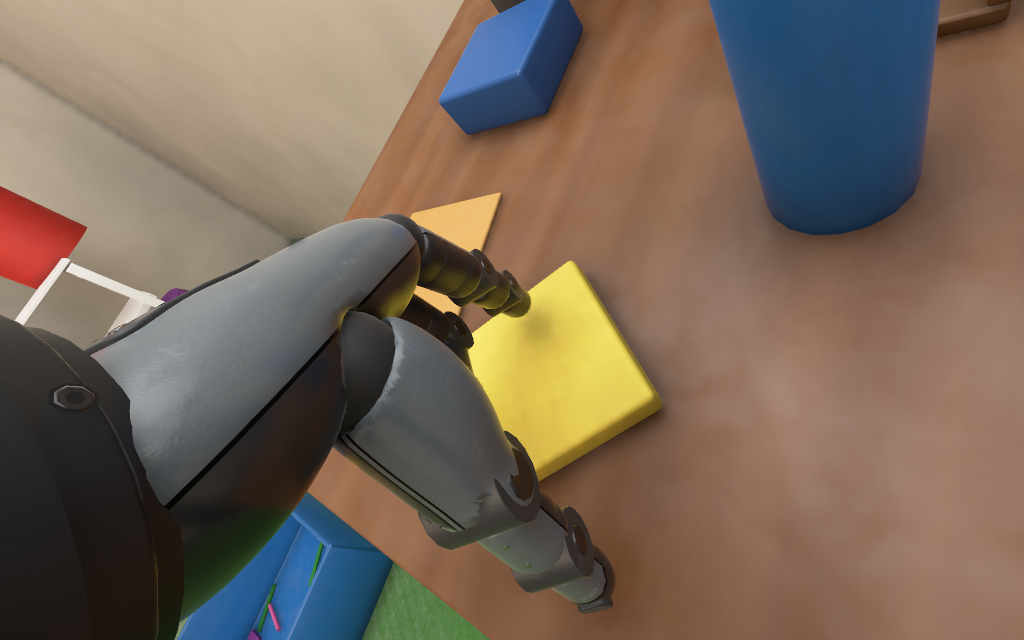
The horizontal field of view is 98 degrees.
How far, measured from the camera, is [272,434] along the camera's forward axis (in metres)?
0.06

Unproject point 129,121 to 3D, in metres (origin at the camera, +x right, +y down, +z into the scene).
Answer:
(-1.728, -0.897, 2.015)

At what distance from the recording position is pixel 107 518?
44 mm

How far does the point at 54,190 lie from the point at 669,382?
2.93m

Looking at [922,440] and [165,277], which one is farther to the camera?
[165,277]

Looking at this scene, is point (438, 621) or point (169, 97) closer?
point (438, 621)

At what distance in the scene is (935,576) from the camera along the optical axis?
0.12 metres

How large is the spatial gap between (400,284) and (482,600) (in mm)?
155

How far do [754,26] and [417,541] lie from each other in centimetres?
24.6

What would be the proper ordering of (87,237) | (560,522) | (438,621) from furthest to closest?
(87,237) > (438,621) > (560,522)

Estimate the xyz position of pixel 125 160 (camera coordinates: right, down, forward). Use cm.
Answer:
(-192.5, -79.4, 222.1)

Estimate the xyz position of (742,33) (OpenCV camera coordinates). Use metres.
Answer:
(0.063, -0.079, 0.123)

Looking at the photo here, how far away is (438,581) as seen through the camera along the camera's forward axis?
0.686 feet

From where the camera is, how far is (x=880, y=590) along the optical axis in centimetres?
12.6

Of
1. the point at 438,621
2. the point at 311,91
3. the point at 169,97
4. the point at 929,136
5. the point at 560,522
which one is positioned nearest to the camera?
the point at 560,522

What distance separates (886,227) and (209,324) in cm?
21.2

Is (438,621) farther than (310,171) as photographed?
No

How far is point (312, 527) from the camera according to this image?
1.15 meters

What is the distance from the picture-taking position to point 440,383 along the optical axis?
89 millimetres

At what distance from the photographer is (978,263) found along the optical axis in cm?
14.5

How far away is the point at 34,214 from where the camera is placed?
1538mm

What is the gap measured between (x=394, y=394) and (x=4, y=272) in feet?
7.36

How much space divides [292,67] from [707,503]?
145.7cm
